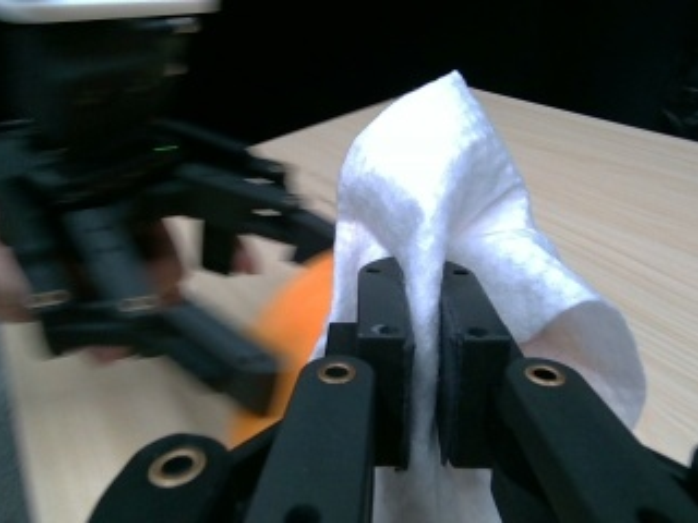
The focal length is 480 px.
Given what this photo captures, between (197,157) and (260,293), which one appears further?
(260,293)

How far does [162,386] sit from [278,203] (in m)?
0.15

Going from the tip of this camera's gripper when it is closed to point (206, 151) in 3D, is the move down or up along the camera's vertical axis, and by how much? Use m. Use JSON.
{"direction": "up", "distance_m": 0.052}

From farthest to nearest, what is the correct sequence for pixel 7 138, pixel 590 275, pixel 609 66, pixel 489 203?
pixel 609 66 > pixel 590 275 > pixel 7 138 > pixel 489 203

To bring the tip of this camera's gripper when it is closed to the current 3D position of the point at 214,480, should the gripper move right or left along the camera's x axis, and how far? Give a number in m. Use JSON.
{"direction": "left", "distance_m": 0.027}

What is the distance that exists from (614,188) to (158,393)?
1.279 ft

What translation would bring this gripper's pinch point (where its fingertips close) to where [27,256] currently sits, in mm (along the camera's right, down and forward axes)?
(-106, -8, 28)

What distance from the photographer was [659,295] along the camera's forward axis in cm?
29.2

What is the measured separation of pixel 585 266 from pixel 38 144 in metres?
0.32

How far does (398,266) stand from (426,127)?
0.03 m

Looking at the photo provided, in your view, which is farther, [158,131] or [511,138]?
[511,138]

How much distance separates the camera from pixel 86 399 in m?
0.27

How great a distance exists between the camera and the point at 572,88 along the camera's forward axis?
4.993ft

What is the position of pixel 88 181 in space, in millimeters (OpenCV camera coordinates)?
(-88, -27, 163)

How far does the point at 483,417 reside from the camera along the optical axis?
0.236ft

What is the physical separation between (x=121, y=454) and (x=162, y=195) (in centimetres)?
14.0

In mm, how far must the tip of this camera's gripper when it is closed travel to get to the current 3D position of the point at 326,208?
316

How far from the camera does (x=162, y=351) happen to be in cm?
13.7

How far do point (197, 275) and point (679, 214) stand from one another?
1.238 feet

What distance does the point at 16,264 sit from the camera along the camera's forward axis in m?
0.14

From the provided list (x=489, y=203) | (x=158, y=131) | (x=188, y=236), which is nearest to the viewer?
(x=489, y=203)

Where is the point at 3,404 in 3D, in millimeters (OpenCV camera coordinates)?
(-845, 350, 1180)

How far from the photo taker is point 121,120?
17.8cm

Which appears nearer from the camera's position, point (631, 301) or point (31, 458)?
point (31, 458)

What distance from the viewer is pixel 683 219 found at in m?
0.36

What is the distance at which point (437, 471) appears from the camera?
81 millimetres

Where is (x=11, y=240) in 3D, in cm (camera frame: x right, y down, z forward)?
(-10.0, -0.6, 14.3)
